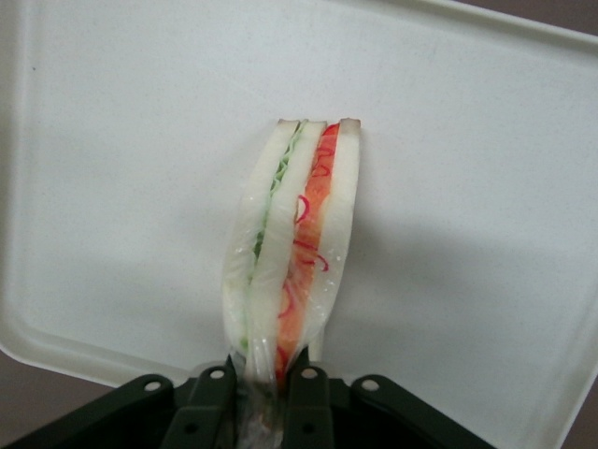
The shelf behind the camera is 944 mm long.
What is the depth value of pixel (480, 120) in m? 0.194 metres
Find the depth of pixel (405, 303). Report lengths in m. 0.220 metres
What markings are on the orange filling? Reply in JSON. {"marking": "curved lines", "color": "red"}
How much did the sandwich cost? Can't tell from the photo.
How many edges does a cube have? A cube has 12 edges.
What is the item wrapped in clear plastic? It is a sandwich, or a model of one, with white bread and green and orange-red fillings.
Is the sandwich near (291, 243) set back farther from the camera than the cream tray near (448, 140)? No
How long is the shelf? 944 mm.
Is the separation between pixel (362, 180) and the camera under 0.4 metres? Yes
